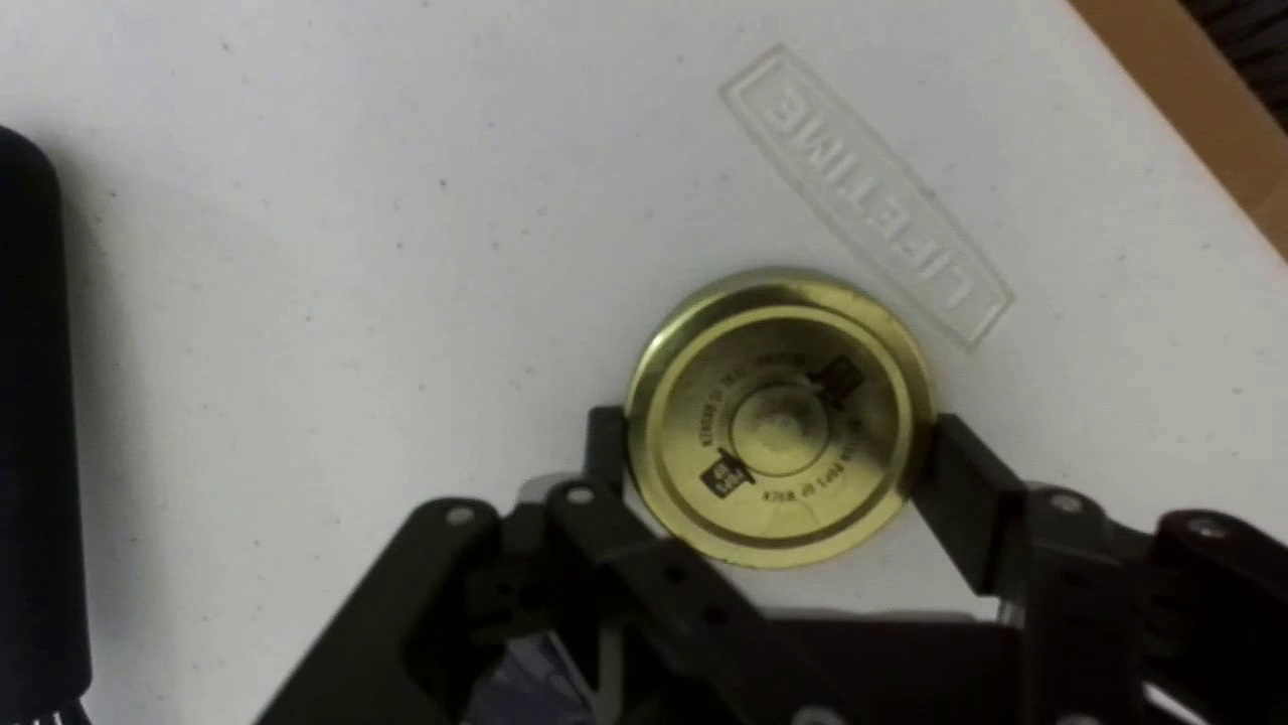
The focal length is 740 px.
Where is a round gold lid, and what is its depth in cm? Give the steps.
Location: (780, 409)
Opposite edges: (721, 559), (833, 280)
Apparent span = √((833 − 721)² + (559 − 280)²) = 301 px
True span ≈ 6.4 cm
Distance from the camera = focal length × true span / apparent span = 740 × 6.4 / 301 = 15.7 cm
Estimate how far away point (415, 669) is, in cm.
8.4
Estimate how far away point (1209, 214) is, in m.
0.15
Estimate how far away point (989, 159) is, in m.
0.15
